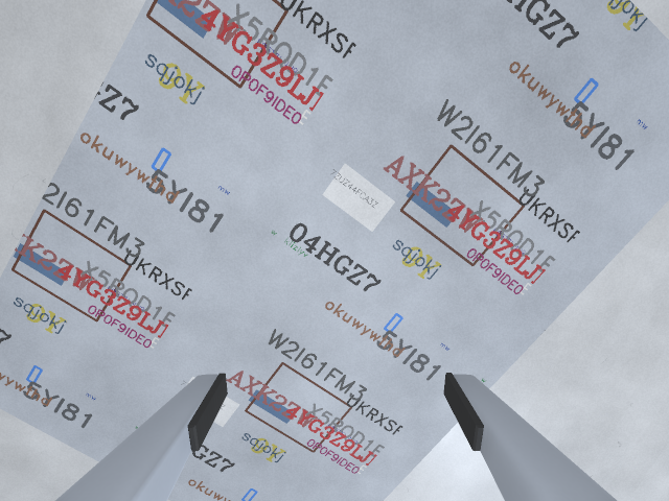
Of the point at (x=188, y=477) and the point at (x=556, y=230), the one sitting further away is the point at (x=188, y=477).
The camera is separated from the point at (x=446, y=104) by 0.110 meters.
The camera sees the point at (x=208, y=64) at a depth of 0.107 meters.
